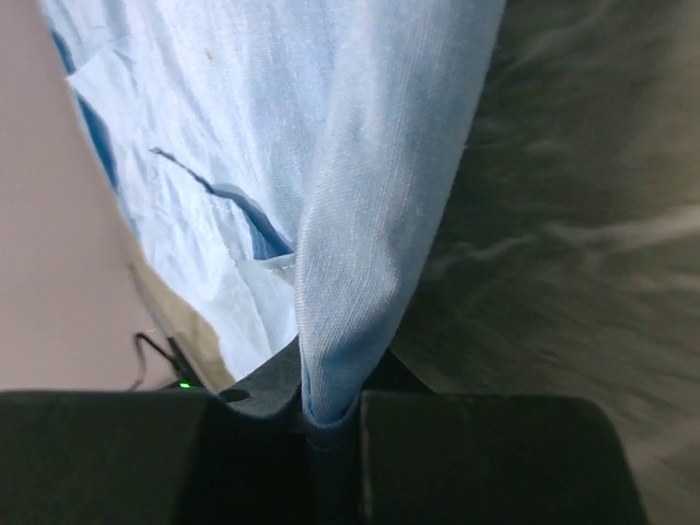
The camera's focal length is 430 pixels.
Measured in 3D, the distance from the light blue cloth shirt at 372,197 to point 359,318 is 1.0 inches.
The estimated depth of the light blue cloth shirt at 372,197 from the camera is 3.2 inches.
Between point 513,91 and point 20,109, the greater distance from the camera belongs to point 20,109.
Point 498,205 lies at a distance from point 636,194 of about 1.0 inches.
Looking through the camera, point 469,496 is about 1.1 inches away.
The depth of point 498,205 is 3.5 inches.
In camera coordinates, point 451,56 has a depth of 2.8 inches.
